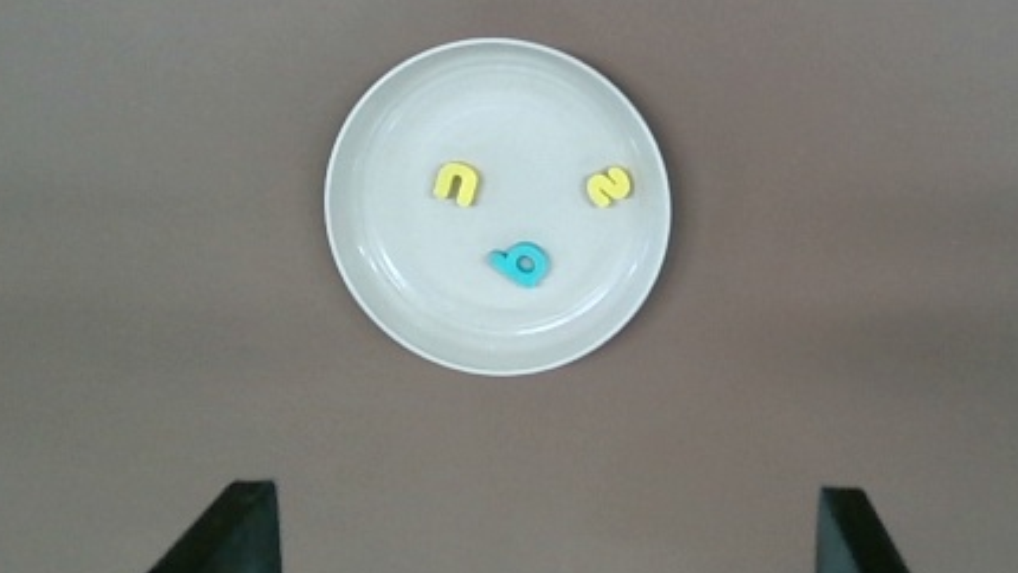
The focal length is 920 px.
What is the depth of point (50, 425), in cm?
59.0
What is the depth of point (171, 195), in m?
0.558
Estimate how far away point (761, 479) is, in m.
0.580
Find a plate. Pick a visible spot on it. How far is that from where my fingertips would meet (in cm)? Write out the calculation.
Where the fingertips would meet: pixel (556, 507), depth ≈ 16.4 cm
Plate: pixel (498, 181), depth ≈ 54.4 cm
Forward = object depth − fingertip depth = 54.4 − 16.4 = 38.0 cm
Right of the fingertips ≈ -5.9 cm
Down from the fingertips ≈ -5.6 cm
Distance = √(forward² + right² + down²) = √(38.0² + (-5.9)² + (-5.6)²) = 38.9 cm
